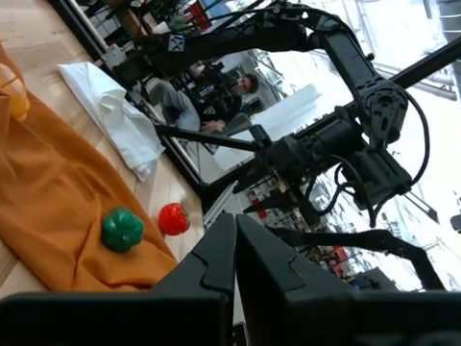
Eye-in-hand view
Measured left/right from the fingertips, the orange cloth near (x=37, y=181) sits 18.3 cm left.
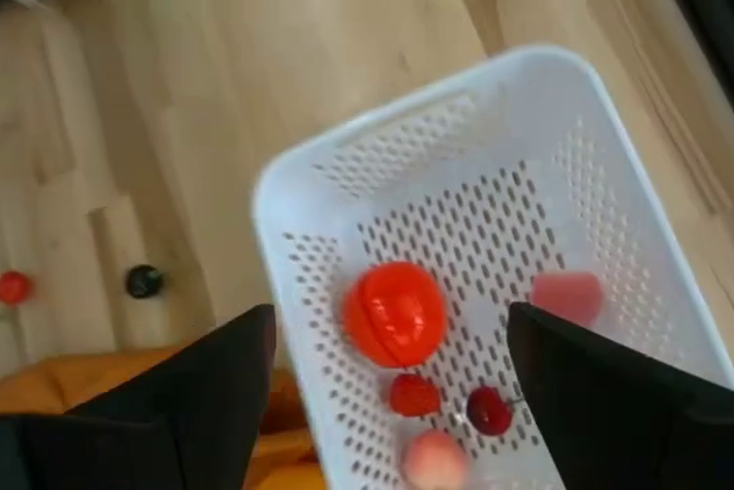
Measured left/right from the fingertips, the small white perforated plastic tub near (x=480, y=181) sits 5.9 cm right.
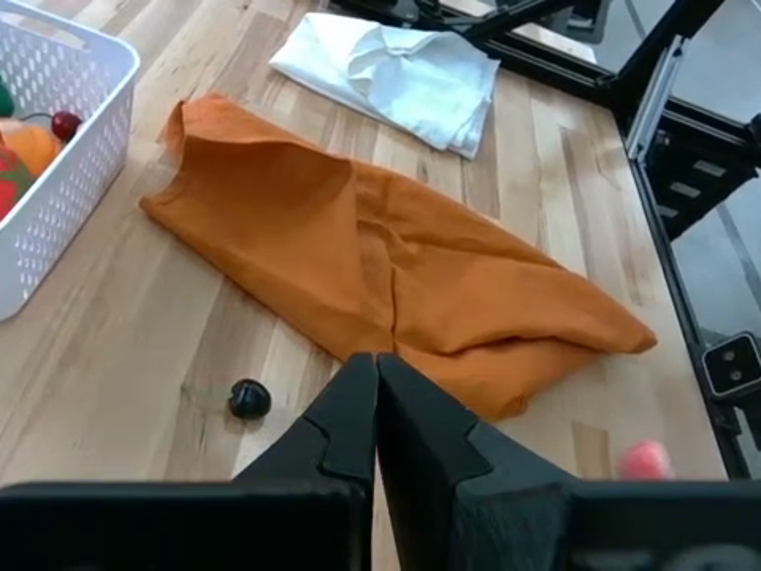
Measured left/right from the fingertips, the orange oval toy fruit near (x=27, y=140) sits 21.4 cm left.
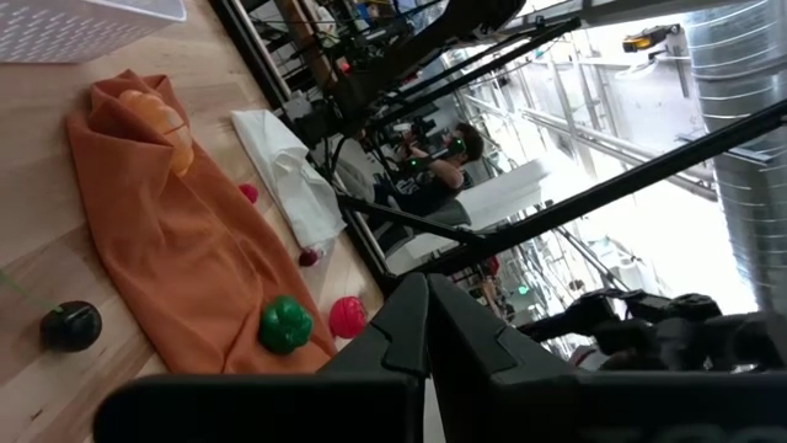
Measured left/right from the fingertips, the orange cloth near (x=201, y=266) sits 16.8 cm left.
